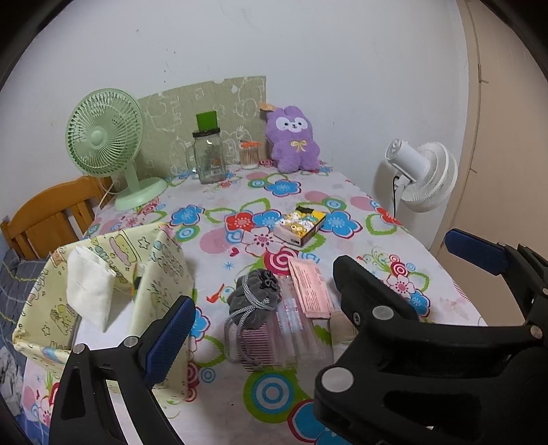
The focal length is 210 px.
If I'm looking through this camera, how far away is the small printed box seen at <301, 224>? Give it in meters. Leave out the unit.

0.309

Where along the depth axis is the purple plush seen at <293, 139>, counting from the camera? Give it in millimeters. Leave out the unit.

516

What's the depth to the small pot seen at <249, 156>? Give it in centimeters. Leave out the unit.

56.2

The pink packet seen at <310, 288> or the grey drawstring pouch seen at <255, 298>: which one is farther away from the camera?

pink packet

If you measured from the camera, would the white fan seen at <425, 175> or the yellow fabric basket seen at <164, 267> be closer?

yellow fabric basket

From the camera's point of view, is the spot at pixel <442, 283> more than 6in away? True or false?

True.

